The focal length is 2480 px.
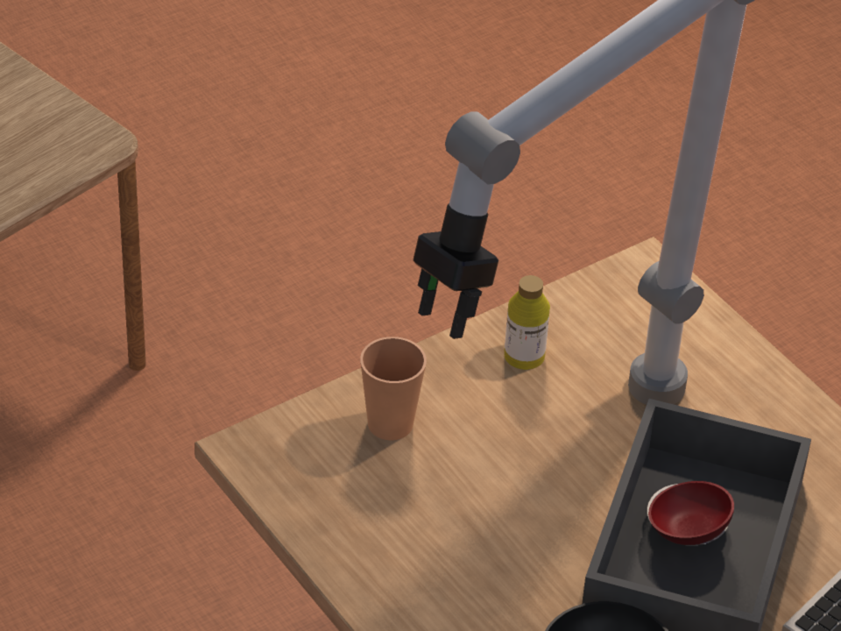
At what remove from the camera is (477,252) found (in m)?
2.673

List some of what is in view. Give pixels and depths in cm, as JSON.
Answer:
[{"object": "bottle", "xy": [526, 325], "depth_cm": 308.6}]

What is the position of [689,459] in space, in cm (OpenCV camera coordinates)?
(32.8, 17.6, 303.2)

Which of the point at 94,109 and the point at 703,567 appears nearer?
the point at 703,567

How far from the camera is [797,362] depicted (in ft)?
13.354

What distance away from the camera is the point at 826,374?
4052 mm

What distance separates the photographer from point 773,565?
2817 mm

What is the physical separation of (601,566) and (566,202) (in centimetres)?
158.2

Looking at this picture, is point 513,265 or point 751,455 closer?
point 751,455

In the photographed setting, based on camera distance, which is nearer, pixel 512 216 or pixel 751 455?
pixel 751 455

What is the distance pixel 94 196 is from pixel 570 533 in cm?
161.9

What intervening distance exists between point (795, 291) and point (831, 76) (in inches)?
23.99

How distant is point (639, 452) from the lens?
293.8 cm

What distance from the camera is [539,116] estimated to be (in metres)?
2.628

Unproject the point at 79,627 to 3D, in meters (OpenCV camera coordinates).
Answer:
(-0.496, 0.454, 3.609)

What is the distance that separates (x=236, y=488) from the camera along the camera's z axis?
2.972 m

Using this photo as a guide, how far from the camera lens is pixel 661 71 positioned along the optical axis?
4623 millimetres

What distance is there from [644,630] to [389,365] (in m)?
0.477
